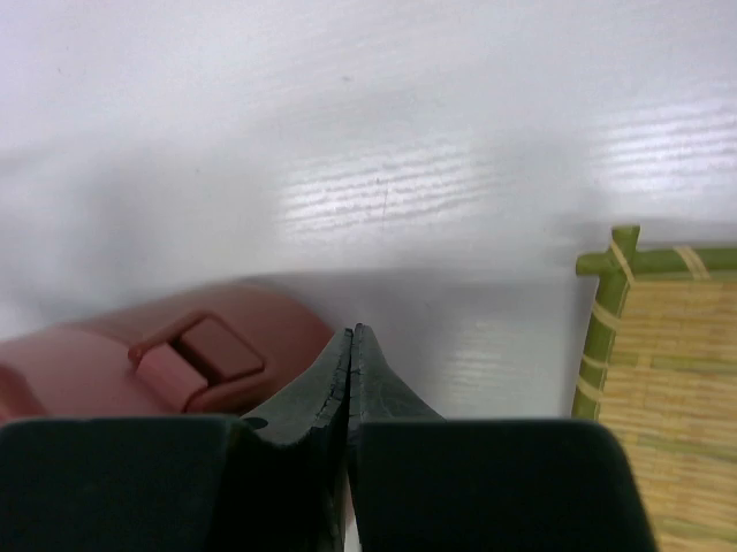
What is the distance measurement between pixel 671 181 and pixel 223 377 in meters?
0.173

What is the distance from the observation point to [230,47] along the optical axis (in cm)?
21.9

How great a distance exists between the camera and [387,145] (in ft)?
0.648

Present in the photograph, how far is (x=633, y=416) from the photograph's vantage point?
0.172 metres

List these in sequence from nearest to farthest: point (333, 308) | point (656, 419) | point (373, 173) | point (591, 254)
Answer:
point (591, 254) → point (656, 419) → point (373, 173) → point (333, 308)

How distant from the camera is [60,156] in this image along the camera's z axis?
0.283m

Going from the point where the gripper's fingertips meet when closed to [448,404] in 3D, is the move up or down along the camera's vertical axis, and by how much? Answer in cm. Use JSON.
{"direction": "down", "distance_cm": 3.9}

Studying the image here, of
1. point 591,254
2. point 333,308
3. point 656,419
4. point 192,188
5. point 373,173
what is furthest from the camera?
point 192,188

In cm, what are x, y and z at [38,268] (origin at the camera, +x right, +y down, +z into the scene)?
(-23.3, -0.8, 31.5)

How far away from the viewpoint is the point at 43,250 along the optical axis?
1.013 feet

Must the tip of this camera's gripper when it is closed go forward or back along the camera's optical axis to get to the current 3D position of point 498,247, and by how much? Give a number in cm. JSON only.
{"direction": "forward", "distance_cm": 3.9}

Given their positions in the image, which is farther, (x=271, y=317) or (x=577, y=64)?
(x=271, y=317)

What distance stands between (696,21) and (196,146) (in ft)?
0.718

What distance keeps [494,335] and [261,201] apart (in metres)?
0.130

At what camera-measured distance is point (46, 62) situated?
0.272 m

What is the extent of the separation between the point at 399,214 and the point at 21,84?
265 mm

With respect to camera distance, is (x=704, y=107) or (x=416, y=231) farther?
(x=416, y=231)

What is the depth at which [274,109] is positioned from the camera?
216mm

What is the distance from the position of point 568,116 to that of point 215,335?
0.159 meters

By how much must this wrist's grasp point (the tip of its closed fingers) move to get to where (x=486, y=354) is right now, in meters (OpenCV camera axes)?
(0.056, 0.014, 0.050)

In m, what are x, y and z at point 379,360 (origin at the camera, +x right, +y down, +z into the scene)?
(0.002, 0.020, 0.112)

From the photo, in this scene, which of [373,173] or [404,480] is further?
[373,173]

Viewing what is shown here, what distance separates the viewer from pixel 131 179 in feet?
0.861

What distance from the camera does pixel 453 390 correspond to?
0.208 meters

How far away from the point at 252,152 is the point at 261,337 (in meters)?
0.094

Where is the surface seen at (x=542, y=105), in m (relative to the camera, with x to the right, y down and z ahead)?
(0.065, -0.066, 0.170)

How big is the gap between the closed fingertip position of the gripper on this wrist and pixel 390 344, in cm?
7.0
